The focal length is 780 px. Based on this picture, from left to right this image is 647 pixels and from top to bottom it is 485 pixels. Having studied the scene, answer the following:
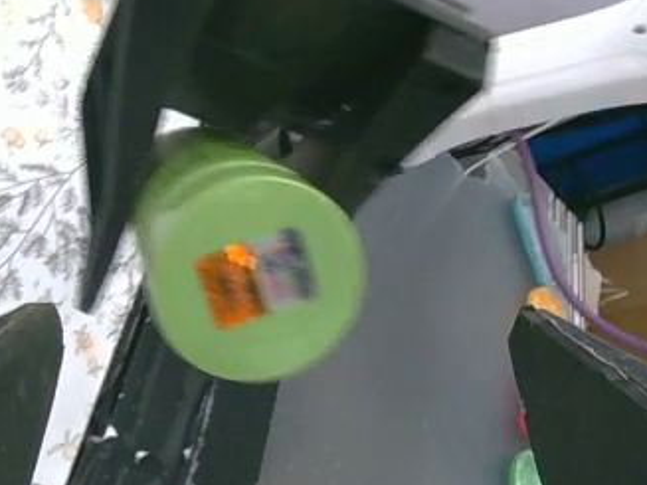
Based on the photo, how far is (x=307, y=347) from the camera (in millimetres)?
185

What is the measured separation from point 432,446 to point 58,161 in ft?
1.306

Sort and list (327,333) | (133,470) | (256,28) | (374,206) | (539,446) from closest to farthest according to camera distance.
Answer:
(539,446) → (327,333) → (256,28) → (133,470) → (374,206)

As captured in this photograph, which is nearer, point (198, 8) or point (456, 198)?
point (198, 8)

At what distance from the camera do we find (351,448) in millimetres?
600

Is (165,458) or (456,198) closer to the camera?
(165,458)

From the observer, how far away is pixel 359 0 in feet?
0.674

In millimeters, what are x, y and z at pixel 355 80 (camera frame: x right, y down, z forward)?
(10, -49, 236)

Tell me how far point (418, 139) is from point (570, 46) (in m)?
0.281

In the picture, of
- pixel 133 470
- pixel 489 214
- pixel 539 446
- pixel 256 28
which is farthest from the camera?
pixel 489 214

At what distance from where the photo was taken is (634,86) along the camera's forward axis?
46.2 centimetres

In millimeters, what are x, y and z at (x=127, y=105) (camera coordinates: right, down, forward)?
(-54, -37, 210)

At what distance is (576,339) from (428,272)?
637 mm

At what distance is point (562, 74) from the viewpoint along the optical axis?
0.464 metres

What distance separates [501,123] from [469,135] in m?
0.022

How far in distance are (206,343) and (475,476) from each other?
0.591 metres

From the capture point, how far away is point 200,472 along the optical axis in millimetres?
487

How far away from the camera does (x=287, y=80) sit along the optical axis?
0.242m

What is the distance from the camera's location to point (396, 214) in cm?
74.5

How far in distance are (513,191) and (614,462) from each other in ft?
2.860

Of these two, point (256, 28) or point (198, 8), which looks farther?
point (256, 28)

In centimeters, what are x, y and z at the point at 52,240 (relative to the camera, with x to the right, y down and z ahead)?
(-16.2, -0.1, 45.9)

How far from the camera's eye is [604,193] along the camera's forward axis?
2485mm
